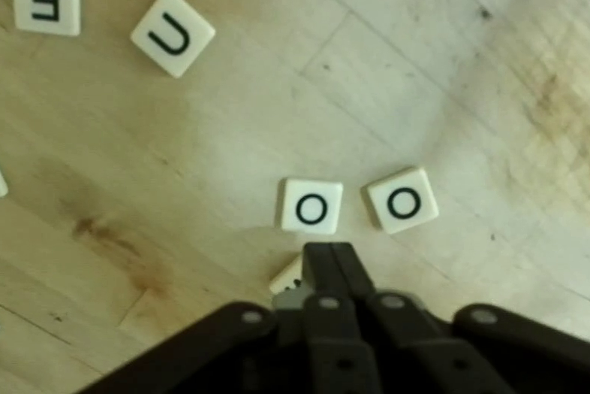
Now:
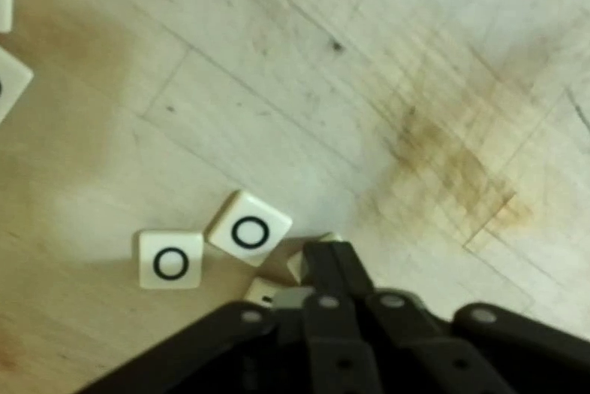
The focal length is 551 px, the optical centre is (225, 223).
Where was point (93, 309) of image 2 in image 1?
[236, 247]
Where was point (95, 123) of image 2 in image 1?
[260, 77]
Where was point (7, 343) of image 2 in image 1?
[161, 271]
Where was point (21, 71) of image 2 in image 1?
[206, 28]
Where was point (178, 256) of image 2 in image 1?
[318, 202]
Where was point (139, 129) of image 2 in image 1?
[297, 84]
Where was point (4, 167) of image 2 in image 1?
[180, 112]
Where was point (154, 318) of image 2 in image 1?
[288, 261]
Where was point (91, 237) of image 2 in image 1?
[243, 181]
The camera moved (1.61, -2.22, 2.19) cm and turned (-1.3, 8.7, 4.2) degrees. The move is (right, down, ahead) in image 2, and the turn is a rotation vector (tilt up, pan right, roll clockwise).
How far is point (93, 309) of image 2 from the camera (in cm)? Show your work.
In image 1: (236, 247)
Lens distortion: small
With the camera's turn undone = (236, 247) rotated by (1.3, -8.7, -4.2) degrees = (153, 237)
Shift in y = 237 - 309 = -72 px
Pixels from centre = 237 - 223 = 14 px
Depth = (focal length × move down - pixels from centre × move ahead) / shift = (551 × (-2.22) - 14 × 2.19) / (-72) = (-1223.22 - 30.66) / (-72) = -1253.88 / (-72) = 17.4 cm
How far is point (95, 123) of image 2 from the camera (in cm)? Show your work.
In image 1: (260, 77)
Lens distortion: small
With the camera's turn undone = (260, 77) rotated by (1.3, -8.7, -4.2) degrees = (165, 64)
Shift in x = 165 - 95 = 70 px
Pixels from centre = 165 - 225 = -60 px
Depth = (focal length × move right - pixels from centre × move ahead) / shift = (551 × 1.61 - (-60) × 2.19) / 70 = (887.11 - (-131.4)) / 70 = 1018.51 / 70 = 14.6 cm
